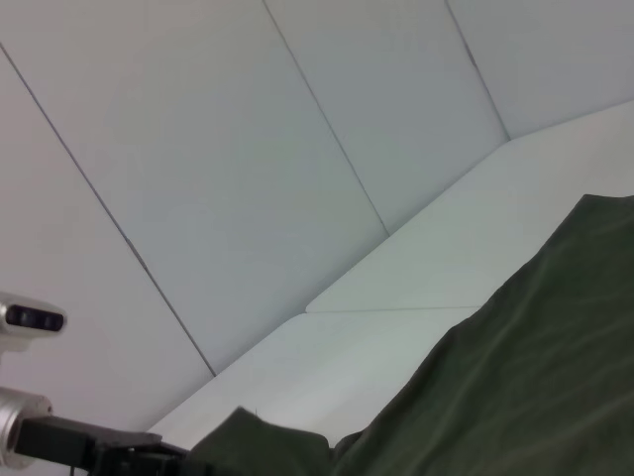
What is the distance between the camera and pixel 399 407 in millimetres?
482

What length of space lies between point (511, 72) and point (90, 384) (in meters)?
0.92

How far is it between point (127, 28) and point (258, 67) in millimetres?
206

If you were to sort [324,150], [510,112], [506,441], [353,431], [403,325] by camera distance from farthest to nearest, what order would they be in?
[510,112] > [324,150] > [403,325] > [353,431] > [506,441]

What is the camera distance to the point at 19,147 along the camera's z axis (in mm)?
773

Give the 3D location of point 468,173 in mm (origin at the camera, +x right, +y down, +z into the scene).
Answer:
(286, -135, 1185)

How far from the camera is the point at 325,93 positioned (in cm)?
103.6

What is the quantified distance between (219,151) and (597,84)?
2.172 feet

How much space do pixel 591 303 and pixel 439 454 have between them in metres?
0.18

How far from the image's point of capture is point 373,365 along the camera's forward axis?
61.4 centimetres

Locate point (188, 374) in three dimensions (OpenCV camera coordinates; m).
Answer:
(-0.195, 0.193, 0.877)

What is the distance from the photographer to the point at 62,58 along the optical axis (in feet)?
2.65

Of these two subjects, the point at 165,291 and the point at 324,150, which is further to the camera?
the point at 324,150

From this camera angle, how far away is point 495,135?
124.8 cm

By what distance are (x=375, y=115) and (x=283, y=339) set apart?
18.29 inches

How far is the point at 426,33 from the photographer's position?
3.804 ft

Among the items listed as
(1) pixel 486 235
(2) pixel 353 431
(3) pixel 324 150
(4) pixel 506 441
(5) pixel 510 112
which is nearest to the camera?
(4) pixel 506 441

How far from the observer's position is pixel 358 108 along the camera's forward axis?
1073mm

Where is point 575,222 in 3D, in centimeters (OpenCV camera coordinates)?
(27.4, -2.1, 65.6)

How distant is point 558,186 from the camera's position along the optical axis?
82.0 cm

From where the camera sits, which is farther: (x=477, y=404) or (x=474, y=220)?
(x=474, y=220)

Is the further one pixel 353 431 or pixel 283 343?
pixel 283 343

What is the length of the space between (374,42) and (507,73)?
275 millimetres
